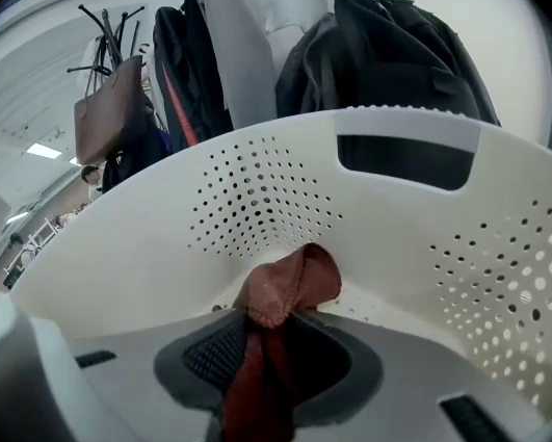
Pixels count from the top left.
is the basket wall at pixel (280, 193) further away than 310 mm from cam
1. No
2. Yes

1

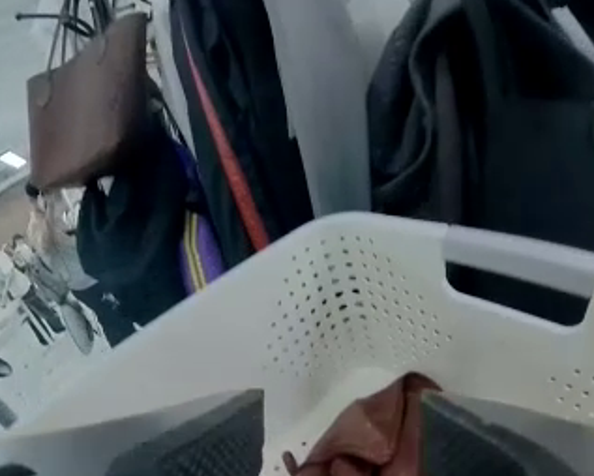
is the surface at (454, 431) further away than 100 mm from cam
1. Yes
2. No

2

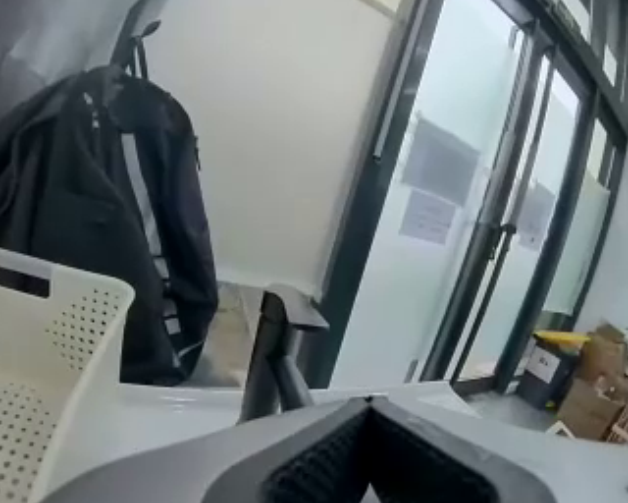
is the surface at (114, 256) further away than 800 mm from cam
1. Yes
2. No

2

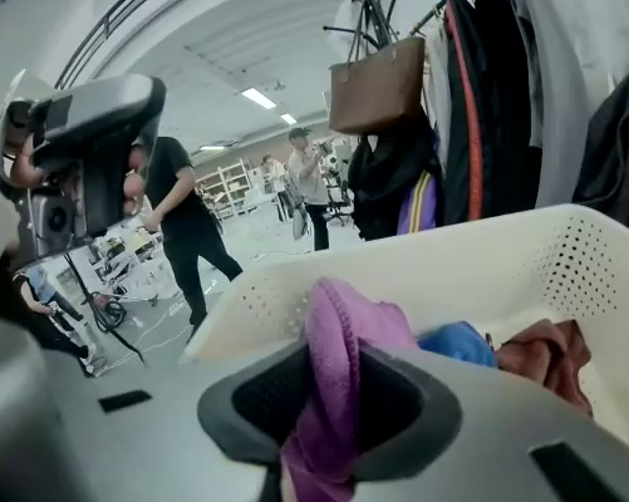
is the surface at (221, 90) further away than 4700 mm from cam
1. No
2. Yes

1

